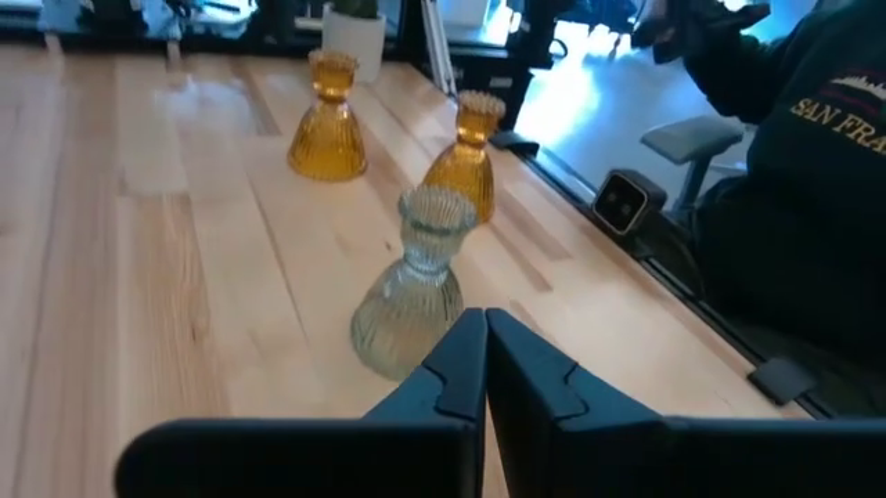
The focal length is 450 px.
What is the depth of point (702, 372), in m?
0.302
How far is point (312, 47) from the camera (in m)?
0.613
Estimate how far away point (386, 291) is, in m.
0.248
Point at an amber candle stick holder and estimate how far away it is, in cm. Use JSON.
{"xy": [327, 154], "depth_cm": 38.5}
